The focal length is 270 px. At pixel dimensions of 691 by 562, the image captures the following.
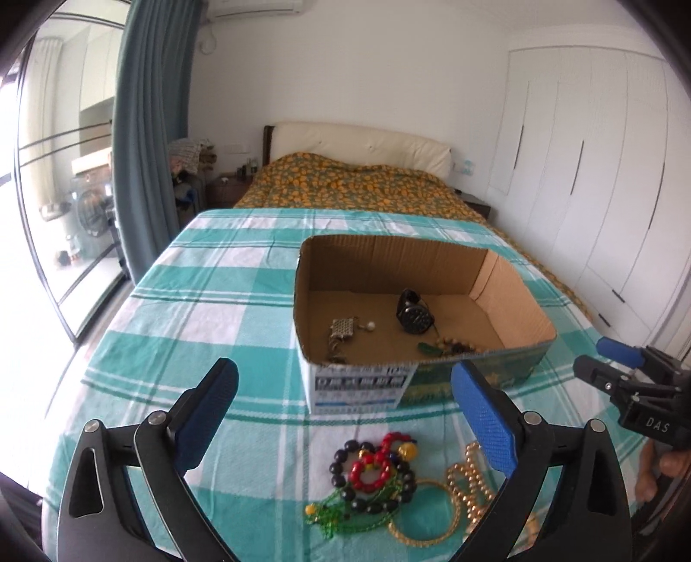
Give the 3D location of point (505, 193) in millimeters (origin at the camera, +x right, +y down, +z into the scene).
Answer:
(1710, -981, 2304)

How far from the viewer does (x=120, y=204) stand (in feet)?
3.742

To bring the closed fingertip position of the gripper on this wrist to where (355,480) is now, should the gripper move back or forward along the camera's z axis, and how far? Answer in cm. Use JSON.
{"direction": "forward", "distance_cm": 4.4}

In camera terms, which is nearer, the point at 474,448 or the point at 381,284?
the point at 474,448

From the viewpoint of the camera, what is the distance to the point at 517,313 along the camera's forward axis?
1.035 feet

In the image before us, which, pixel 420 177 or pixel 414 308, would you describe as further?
pixel 420 177

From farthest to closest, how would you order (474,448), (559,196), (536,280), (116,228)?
1. (559,196)
2. (116,228)
3. (536,280)
4. (474,448)

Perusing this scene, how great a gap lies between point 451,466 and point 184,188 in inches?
89.96

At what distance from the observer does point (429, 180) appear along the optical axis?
7.134 feet

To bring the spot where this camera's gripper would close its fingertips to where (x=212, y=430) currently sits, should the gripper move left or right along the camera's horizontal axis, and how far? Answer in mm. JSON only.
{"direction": "left", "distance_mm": 49}

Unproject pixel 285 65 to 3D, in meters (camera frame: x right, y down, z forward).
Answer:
(-0.510, -1.960, 1.718)

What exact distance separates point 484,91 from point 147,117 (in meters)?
3.001

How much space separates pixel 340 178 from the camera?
196.9cm

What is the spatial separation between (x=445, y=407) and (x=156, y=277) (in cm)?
48.0

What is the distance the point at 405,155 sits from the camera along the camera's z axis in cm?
217.5

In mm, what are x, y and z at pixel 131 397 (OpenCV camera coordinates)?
(-232, 122, 205)

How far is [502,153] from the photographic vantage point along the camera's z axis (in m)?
2.257

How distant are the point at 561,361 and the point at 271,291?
479 mm

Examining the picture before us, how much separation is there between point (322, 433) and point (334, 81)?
2561mm

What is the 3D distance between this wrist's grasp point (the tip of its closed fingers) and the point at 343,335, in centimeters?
18.3

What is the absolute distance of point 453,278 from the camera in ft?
1.327

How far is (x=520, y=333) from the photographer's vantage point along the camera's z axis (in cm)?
30.3

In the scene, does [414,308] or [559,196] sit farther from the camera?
[559,196]

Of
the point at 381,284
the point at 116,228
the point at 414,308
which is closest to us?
the point at 414,308

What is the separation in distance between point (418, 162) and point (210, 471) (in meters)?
2.570

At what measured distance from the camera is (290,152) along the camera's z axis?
2.065 metres

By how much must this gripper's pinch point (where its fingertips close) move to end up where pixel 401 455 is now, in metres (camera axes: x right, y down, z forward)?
(0.050, 0.110, 0.061)
